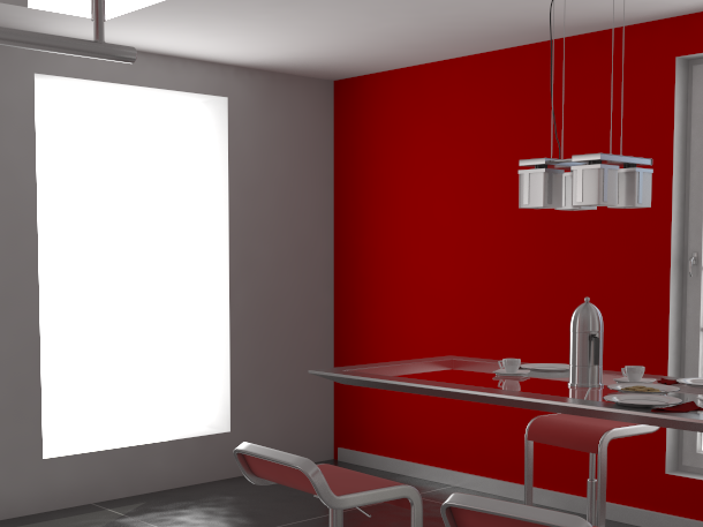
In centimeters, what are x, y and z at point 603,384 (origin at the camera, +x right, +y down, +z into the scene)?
(81, 39, 332)

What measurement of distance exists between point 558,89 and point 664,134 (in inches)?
27.7

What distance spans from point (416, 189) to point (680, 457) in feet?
7.48

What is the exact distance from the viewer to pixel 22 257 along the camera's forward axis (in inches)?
215

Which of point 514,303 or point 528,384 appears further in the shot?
point 514,303

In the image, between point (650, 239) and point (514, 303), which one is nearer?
point (650, 239)

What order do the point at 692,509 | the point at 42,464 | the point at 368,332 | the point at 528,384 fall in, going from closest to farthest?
the point at 528,384
the point at 692,509
the point at 42,464
the point at 368,332

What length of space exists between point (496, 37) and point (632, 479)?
2.48 m

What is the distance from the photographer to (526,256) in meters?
5.89

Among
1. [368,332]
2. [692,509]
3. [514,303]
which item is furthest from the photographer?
[368,332]

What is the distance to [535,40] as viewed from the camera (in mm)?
5802

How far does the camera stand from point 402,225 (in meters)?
6.59

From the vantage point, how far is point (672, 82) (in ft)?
17.2

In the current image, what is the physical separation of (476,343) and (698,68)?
1959 millimetres

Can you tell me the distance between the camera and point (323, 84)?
22.9 ft

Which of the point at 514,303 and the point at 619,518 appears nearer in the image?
the point at 619,518

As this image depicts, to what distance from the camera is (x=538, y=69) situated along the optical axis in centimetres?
583

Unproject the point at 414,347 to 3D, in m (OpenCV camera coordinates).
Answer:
(0.40, 0.54, 6.51)

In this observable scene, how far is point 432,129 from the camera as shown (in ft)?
21.0

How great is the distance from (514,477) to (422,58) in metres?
2.56

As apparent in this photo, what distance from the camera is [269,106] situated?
21.8 ft

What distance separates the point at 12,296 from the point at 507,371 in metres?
2.99

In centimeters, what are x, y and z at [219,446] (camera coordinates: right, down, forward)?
(-83, 116, 638)
